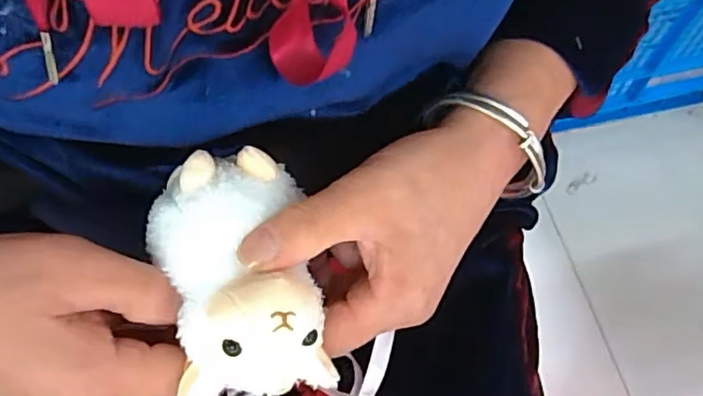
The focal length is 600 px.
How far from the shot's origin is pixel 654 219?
90.5cm

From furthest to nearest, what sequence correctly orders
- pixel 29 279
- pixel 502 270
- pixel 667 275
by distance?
1. pixel 667 275
2. pixel 502 270
3. pixel 29 279

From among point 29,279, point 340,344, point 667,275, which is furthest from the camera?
point 667,275

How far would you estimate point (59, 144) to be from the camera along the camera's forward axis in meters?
0.29

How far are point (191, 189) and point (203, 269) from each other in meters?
0.03

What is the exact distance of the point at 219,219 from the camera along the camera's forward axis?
0.24 meters

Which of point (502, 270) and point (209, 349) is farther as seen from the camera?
point (502, 270)

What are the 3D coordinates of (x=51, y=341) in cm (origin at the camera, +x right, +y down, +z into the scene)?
(-11.2, 5.3, 21.8)

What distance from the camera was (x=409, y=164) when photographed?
0.26 meters

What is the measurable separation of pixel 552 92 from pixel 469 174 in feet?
0.23

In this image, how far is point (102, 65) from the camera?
22.3 cm

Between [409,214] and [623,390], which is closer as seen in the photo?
[409,214]

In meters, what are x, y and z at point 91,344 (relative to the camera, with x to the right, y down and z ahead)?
(-0.100, 0.056, 0.225)

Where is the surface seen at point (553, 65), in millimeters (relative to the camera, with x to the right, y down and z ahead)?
(101, -66, 303)

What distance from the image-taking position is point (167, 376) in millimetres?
240

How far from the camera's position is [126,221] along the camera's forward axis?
299 mm

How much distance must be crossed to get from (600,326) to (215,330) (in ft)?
2.37

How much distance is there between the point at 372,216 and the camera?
25.1 cm

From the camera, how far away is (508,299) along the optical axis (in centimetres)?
36.2

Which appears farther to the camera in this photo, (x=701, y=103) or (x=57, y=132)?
(x=701, y=103)

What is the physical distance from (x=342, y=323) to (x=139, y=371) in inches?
3.47

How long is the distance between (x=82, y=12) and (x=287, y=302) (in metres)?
0.12
